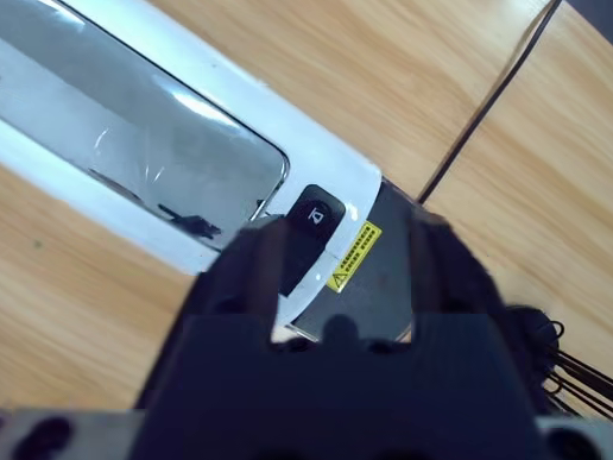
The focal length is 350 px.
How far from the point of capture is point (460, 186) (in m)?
0.373

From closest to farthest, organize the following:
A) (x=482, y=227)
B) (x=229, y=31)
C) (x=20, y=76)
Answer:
1. (x=20, y=76)
2. (x=229, y=31)
3. (x=482, y=227)

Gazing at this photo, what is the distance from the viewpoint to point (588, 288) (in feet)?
1.283

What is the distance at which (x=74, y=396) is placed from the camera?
373 mm

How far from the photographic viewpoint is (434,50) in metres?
0.359

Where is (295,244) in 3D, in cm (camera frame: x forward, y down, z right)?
(14.8, 0.6, -0.5)

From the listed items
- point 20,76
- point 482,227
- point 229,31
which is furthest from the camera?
point 482,227

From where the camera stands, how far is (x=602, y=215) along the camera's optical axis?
0.384 m

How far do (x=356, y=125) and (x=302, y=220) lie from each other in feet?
0.807

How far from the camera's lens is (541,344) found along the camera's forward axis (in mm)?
374

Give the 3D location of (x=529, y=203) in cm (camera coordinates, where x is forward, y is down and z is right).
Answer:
(37.9, -3.0, 25.3)

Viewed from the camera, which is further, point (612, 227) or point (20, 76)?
point (612, 227)

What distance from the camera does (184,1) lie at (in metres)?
0.346

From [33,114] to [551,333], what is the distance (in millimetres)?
478

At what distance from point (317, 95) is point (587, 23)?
0.318 m

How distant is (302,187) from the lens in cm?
14.8

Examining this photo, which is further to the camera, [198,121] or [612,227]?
[612,227]

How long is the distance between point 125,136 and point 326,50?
27.0cm

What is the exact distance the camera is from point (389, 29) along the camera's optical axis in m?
0.356

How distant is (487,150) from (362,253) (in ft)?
0.841

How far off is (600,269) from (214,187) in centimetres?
46.5

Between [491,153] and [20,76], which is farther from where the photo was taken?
[491,153]

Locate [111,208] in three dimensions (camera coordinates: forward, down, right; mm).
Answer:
(155, -9, -80)
